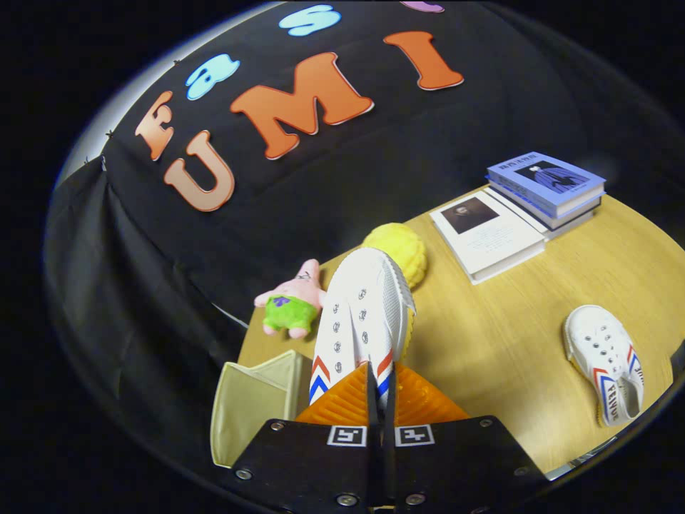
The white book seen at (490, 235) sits 0.381 m from the camera.
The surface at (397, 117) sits 0.556 m from the camera.
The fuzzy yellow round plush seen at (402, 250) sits 0.409 m from the camera.
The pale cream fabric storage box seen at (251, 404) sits 0.299 m from the camera.
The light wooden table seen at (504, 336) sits 0.254 m from the camera.
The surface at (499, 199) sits 0.448 m from the camera.
